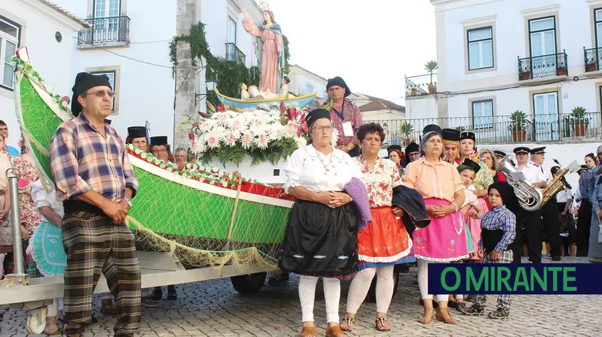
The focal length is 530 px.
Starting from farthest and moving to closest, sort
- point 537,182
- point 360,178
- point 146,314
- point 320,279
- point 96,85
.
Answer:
point 537,182 > point 320,279 > point 146,314 > point 360,178 > point 96,85

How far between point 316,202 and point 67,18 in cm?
1241

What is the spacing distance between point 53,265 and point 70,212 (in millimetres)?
837

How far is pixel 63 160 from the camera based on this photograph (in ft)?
11.2

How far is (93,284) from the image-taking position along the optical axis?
3.60 meters

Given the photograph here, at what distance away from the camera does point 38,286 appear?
3602 millimetres

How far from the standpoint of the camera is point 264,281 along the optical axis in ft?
23.9

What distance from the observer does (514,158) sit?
1755 cm

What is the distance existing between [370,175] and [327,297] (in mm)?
1166

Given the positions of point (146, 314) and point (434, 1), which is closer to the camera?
point (146, 314)

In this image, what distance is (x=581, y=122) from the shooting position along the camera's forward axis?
64.2 ft

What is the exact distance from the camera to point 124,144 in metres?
3.91

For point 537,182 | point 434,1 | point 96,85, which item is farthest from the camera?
point 434,1

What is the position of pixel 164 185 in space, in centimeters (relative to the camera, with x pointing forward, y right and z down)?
(416, -107, 13)

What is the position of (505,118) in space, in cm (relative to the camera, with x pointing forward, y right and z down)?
(2178, 845, -209)

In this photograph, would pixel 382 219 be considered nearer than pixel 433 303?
Yes

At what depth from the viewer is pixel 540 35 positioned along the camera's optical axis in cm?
2156

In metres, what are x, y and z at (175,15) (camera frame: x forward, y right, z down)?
(18.25, -4.34, -5.29)

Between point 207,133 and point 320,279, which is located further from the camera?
point 320,279

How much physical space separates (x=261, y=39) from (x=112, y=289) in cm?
527

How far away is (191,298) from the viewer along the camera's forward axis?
634 centimetres

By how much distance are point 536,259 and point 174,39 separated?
47.1 ft

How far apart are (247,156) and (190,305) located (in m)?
1.79
